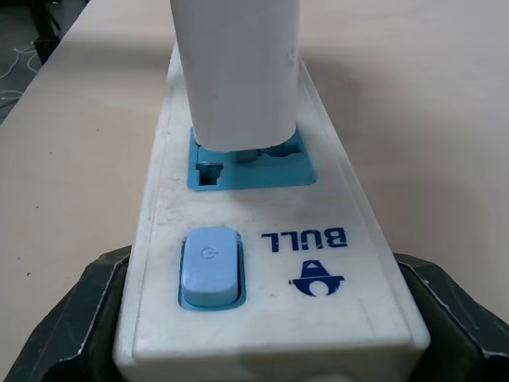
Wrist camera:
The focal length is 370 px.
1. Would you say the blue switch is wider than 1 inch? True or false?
False
